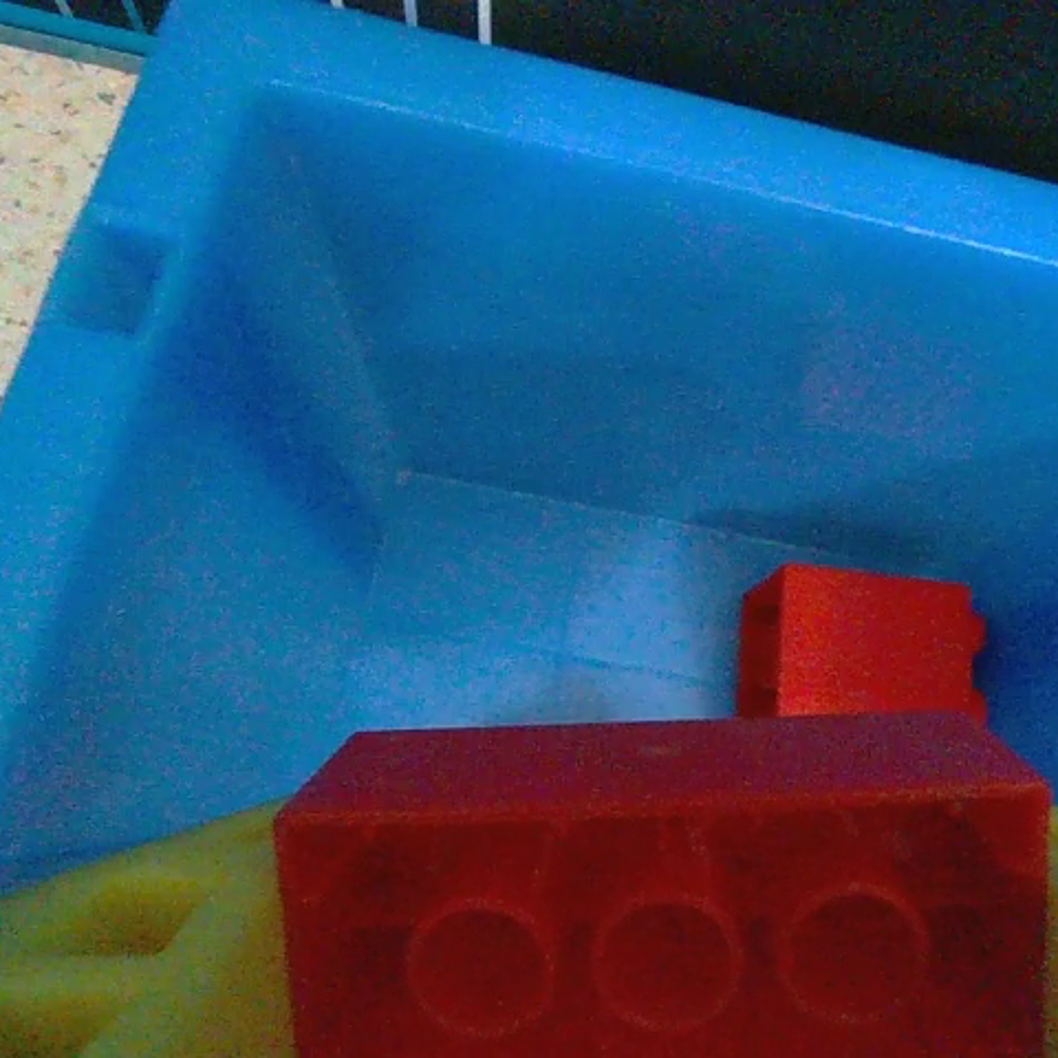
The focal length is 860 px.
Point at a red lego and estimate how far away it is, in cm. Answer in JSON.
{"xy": [810, 887], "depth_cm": 7.0}
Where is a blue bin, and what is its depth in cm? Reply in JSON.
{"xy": [450, 362], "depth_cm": 14.5}
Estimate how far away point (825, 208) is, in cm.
9.7
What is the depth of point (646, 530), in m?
0.194
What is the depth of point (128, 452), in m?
0.082
